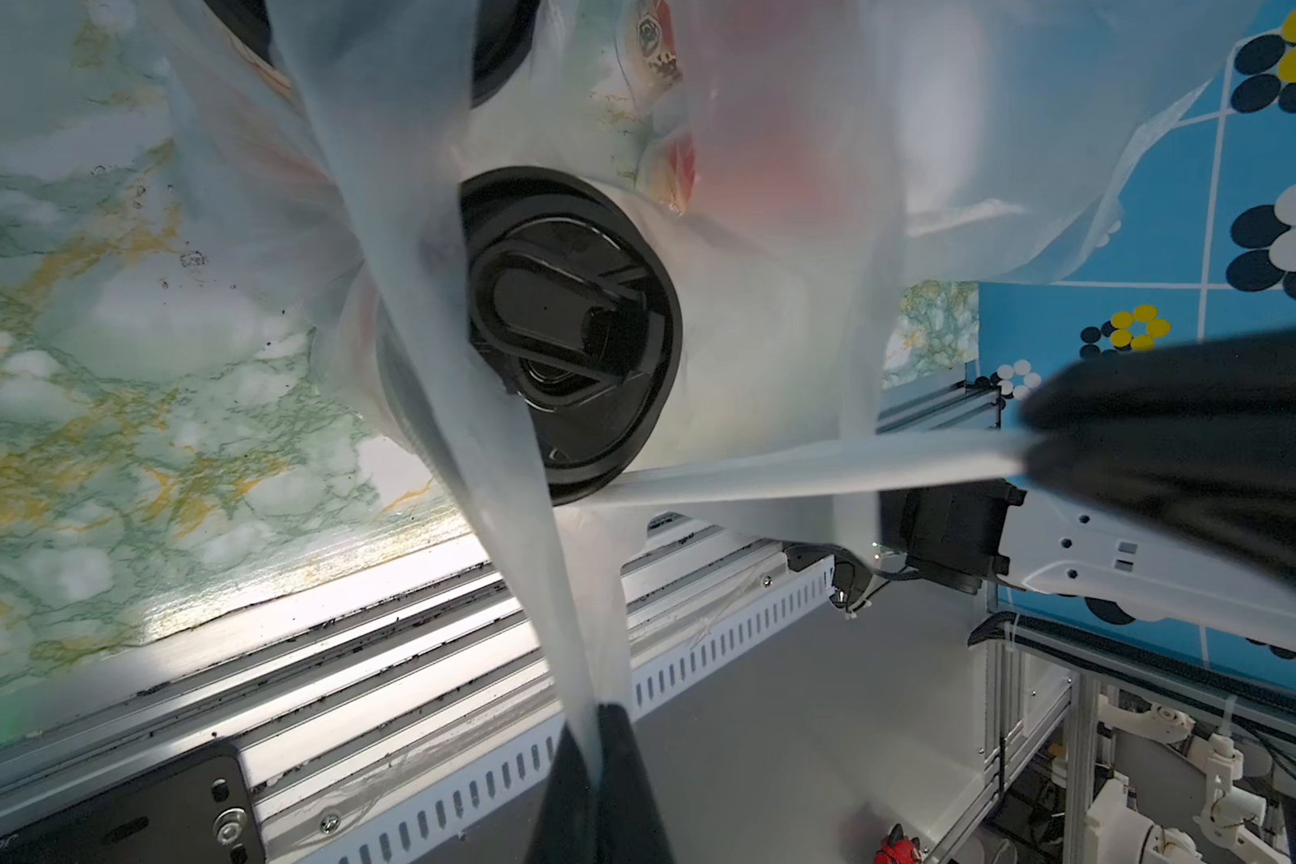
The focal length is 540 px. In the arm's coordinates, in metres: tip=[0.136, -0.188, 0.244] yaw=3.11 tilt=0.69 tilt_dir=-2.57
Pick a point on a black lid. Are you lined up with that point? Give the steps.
Black lid: pixel (573, 300)
Where the gripper would land if lowered vertically: (339, 493)
Gap right in the picture ≈ 0.029 m
Gap up in the picture ≈ 0.077 m
Picture right, in the arm's axes = (cos(yaw), sin(yaw)) = (cos(3.11), sin(3.11)) = (-1.000, 0.032)
Picture up, in the arm's axes = (-sin(yaw), cos(yaw)) = (-0.032, -1.000)
Move = gap right × picture right + gap up × picture up = 0.029 × (-1.000, 0.032) + 0.077 × (-0.032, -1.000) = (-0.031, -0.076) m
Target = tip + move = (0.136, -0.188) + (-0.031, -0.076) = (0.105, -0.264) m
Distance to move = √((-0.031)² + (-0.076)²) = 0.082 m
Lined up (within 0.02 m)? 0.082 ≥ 0.02, so no
